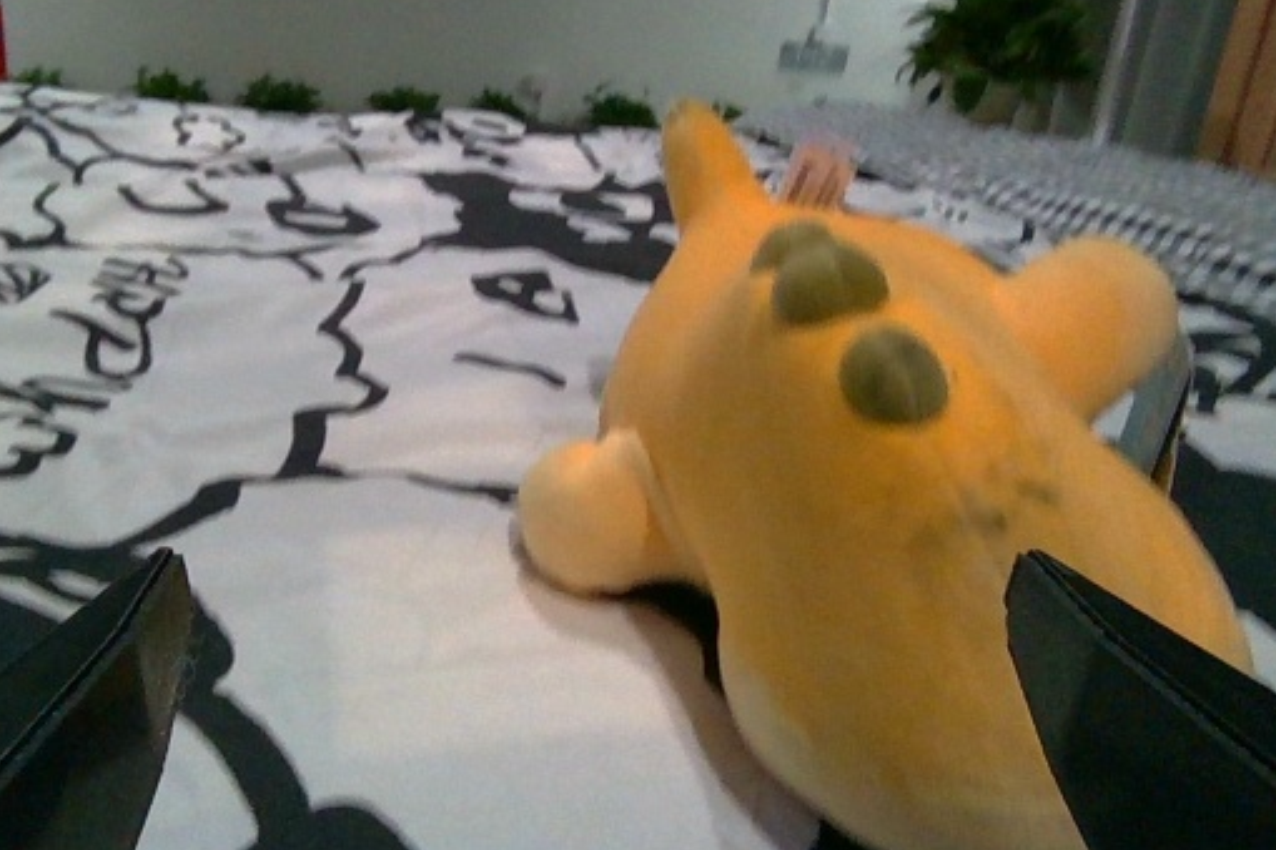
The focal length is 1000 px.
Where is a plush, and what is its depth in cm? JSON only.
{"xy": [846, 414], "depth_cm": 17.8}
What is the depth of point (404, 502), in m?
0.34
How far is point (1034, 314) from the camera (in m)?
0.26
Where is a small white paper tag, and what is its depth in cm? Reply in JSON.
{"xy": [818, 176], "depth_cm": 34.9}
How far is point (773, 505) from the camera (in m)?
0.20
